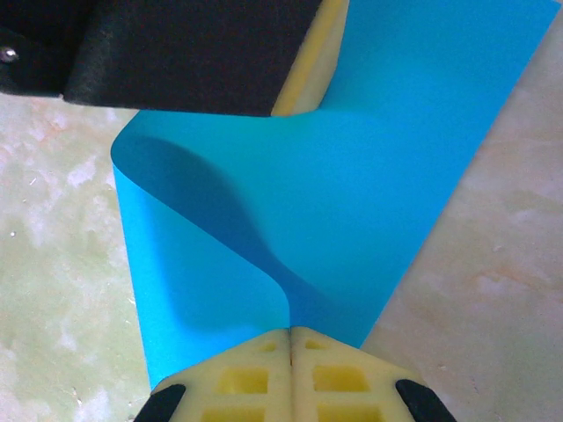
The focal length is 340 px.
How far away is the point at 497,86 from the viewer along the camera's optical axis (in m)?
0.094

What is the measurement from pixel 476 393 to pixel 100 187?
0.448 feet

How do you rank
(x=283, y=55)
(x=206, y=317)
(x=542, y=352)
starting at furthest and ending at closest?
(x=206, y=317)
(x=542, y=352)
(x=283, y=55)

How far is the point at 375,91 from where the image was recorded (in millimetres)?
102

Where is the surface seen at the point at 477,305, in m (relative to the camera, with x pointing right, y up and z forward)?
(0.052, -0.025, 0.092)

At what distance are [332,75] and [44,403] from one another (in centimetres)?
15.2

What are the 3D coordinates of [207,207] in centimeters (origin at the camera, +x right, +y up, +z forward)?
(-2.5, 0.1, 11.1)

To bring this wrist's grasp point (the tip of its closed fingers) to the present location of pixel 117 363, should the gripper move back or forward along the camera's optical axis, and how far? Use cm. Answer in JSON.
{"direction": "forward", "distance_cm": 2.5}

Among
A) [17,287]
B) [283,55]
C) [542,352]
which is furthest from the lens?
[17,287]

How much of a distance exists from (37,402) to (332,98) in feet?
0.494

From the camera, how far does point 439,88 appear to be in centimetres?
9.7

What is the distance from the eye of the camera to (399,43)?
101 mm

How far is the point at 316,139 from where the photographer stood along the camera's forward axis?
0.105m

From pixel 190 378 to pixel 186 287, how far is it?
0.153ft

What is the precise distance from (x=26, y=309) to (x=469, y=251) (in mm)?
156

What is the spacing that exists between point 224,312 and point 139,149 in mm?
62

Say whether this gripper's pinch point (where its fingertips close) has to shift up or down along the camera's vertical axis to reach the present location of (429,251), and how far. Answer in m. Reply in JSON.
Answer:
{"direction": "up", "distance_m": 0.025}

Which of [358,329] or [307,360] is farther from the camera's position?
[358,329]

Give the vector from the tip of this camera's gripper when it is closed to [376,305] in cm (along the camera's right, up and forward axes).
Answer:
(2.4, 1.0, 0.4)

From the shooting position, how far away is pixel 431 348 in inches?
3.69

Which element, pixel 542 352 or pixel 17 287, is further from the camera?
pixel 17 287

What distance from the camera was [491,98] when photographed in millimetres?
94

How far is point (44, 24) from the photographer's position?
52mm

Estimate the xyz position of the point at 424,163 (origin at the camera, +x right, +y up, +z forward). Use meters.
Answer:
(0.040, 0.014, 0.097)

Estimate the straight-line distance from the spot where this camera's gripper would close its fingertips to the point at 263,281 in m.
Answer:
0.021

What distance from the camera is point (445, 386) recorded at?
0.092 m

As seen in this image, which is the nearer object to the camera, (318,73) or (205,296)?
(318,73)
